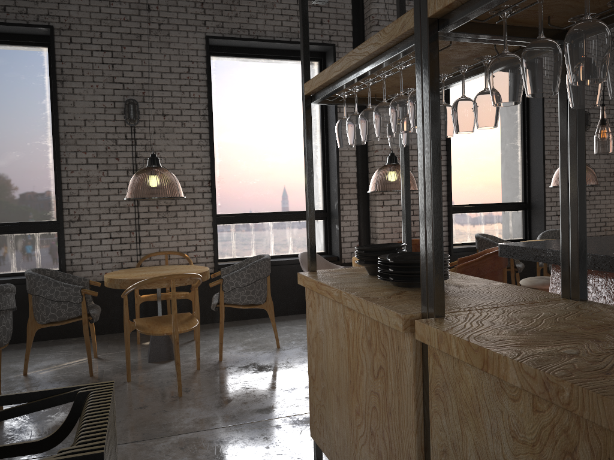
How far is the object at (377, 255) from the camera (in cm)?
265.1
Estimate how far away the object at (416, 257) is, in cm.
231.1
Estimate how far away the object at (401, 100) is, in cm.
210.0
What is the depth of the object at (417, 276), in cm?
231.4
